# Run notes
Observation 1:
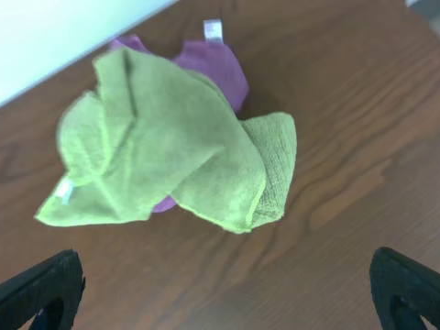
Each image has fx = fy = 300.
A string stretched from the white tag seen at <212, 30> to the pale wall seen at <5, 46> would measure 0.24 metres.
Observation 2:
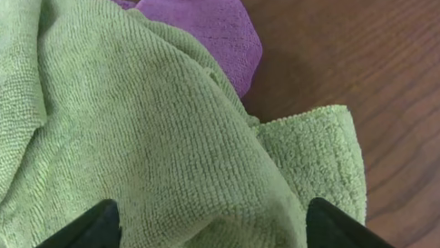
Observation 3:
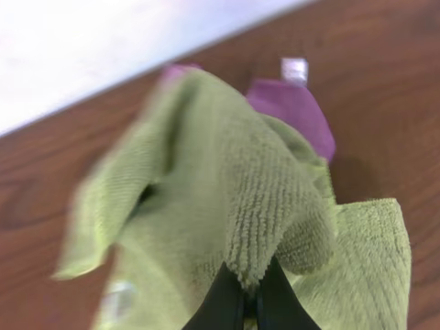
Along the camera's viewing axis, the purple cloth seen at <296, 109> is 0.27 metres out.
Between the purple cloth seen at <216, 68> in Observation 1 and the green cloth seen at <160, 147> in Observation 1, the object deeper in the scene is the purple cloth.
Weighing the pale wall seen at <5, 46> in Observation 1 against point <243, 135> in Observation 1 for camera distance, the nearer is point <243, 135> in Observation 1.
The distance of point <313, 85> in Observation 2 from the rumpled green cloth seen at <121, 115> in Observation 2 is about 0.14 metres.
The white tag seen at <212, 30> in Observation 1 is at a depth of 0.36 metres.
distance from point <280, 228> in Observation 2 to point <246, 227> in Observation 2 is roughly 0.01 metres
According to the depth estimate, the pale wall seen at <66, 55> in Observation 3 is 0.30 metres from the camera.
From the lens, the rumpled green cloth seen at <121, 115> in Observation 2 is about 0.12 metres away.
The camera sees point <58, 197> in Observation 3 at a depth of 0.30 metres.
